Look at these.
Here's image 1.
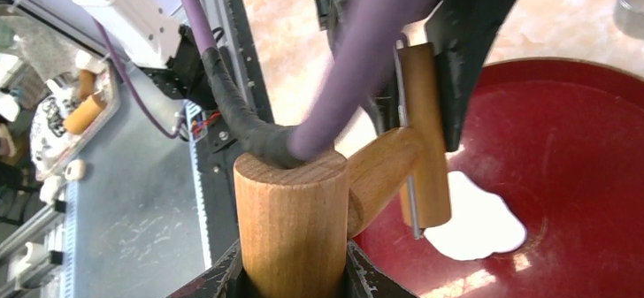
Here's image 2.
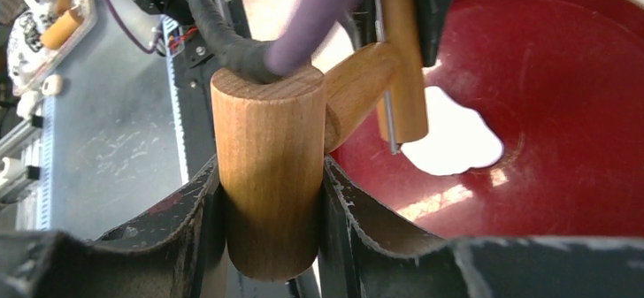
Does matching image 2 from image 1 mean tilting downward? yes
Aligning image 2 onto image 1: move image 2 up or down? down
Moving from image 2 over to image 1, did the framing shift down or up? up
